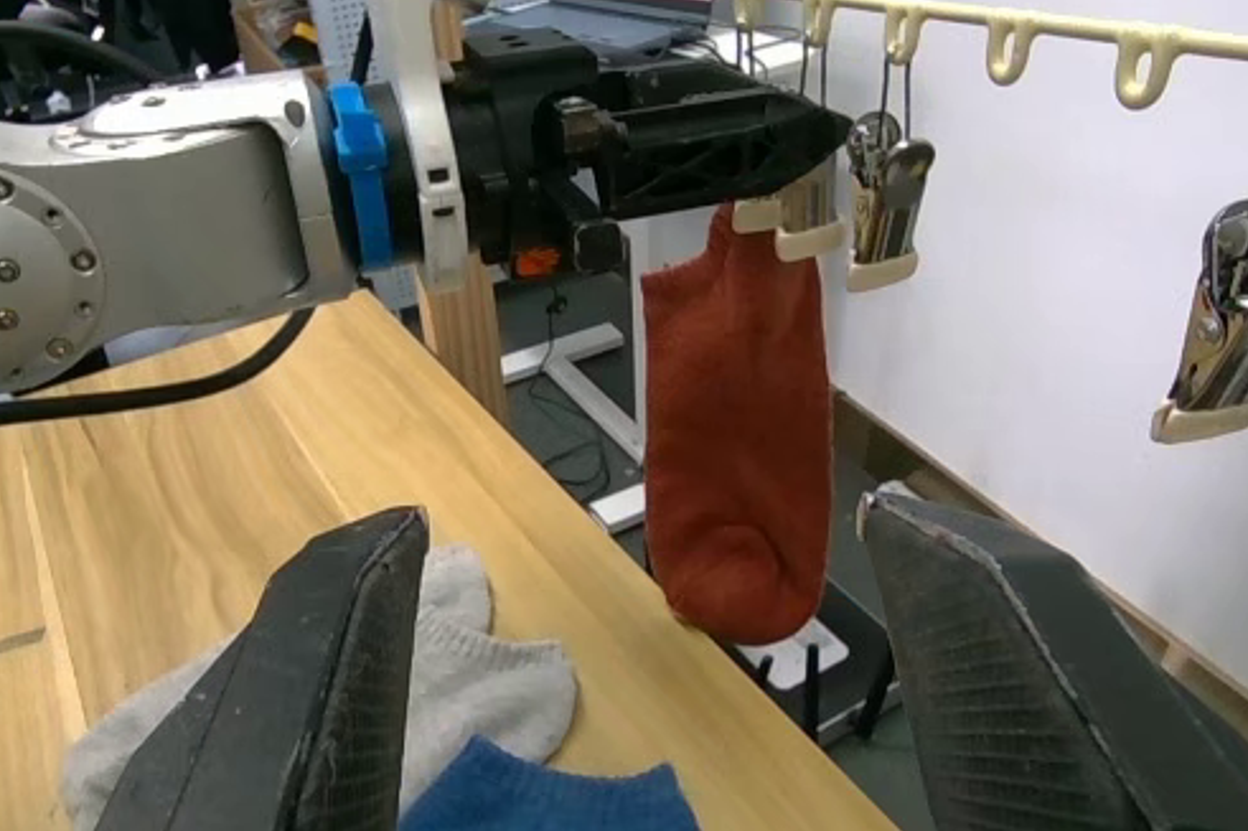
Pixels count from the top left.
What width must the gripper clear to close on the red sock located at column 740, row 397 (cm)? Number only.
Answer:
6.7
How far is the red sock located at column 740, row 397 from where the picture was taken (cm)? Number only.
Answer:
36.2
